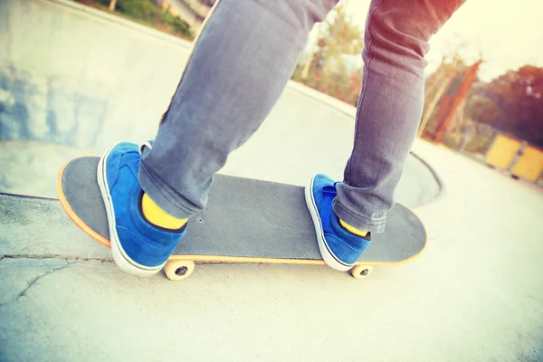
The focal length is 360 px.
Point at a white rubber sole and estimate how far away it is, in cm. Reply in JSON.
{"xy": [112, 227], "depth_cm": 64.2}
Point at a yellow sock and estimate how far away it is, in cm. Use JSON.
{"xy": [159, 214], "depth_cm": 61.2}
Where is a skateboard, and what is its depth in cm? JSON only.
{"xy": [242, 224], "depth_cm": 85.1}
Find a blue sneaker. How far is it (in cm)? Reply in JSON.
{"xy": [128, 216], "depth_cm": 63.3}
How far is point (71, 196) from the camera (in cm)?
69.7
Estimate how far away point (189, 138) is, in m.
0.528
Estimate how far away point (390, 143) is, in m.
0.735
